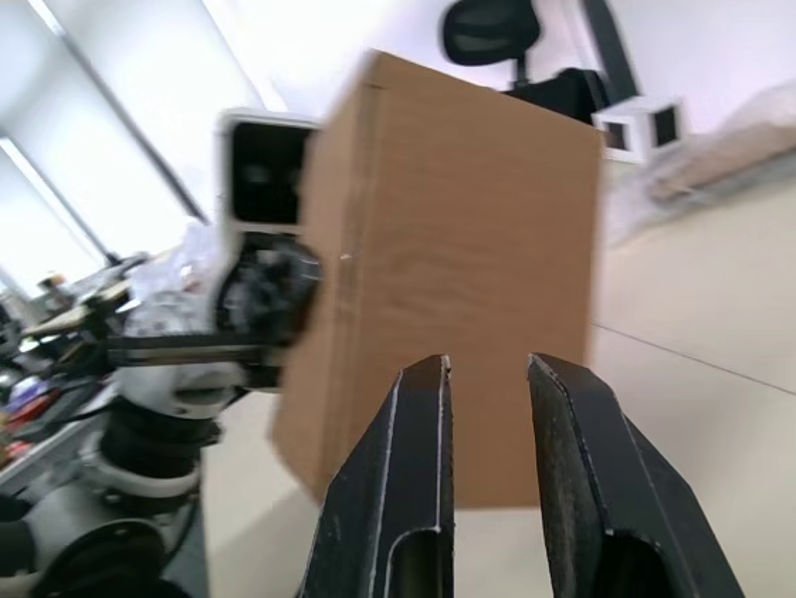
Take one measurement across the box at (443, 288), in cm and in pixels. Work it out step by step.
Physical size ≈ 7.3 cm
Edge pixels: (324, 273), (590, 308)
Size in the image = √((590 − 324)² + (308 − 273)²) = 268 px
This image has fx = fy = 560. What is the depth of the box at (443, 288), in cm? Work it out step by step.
Distance = focal length × physical size ÷ size in the image = 560 × 7.3 ÷ 268 = 15.3 cm
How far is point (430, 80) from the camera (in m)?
0.132
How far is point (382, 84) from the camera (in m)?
0.128
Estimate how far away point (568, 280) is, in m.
0.153
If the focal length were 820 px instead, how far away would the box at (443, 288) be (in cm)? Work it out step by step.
Distance = focal length × physical size ÷ size in the image = 820 × 7.3 ÷ 268 = 22.3 cm
